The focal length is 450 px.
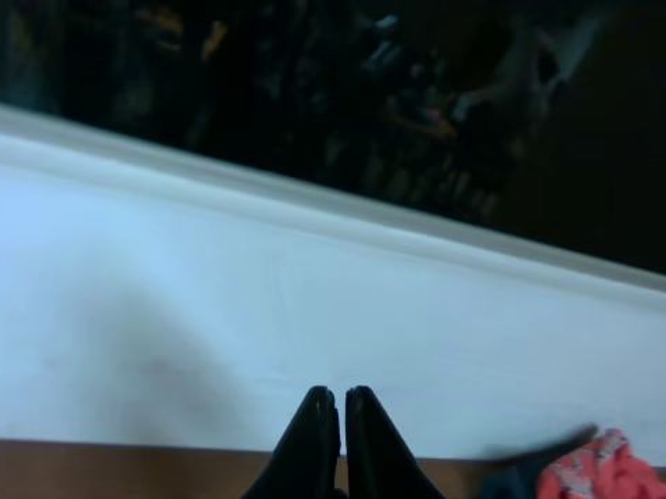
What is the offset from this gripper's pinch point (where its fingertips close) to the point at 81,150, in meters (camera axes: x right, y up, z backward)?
(-0.198, 0.112, -0.260)

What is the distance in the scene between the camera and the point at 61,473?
506 mm

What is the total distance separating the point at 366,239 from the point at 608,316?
36.1 cm

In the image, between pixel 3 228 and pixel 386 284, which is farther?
pixel 386 284

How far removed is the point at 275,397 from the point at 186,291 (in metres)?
0.191

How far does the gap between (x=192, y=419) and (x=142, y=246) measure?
0.835 ft

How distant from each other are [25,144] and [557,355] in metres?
0.633

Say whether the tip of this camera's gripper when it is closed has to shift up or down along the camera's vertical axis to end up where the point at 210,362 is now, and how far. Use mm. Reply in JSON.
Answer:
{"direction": "down", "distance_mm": 91}

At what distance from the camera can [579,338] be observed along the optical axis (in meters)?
0.587

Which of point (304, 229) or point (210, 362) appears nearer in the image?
point (304, 229)

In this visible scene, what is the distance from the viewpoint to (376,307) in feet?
1.621

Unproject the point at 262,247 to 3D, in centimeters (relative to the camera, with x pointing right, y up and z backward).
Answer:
(-6.6, 0.2, -42.7)

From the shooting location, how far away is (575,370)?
0.626m

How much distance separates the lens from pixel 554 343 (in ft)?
1.914

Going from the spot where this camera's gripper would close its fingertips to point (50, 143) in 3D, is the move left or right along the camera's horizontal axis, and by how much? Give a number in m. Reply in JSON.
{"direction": "left", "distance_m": 0.217}

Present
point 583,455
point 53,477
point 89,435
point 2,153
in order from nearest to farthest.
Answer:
point 2,153, point 53,477, point 89,435, point 583,455

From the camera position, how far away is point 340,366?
0.538m

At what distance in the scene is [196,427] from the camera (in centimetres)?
56.1

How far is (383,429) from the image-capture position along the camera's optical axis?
7.2cm

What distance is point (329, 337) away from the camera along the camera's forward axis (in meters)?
0.509

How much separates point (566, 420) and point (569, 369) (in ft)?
0.445

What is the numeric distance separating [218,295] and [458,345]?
0.296m

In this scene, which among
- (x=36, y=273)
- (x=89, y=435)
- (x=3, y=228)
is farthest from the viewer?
(x=89, y=435)

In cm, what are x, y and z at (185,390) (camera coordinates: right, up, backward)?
(-17.0, -16.2, -51.9)

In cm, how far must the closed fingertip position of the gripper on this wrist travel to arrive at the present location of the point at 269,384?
46.5

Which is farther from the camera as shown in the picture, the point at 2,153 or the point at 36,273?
the point at 36,273

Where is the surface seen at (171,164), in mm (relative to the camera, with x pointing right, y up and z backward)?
(-137, 72, -385)
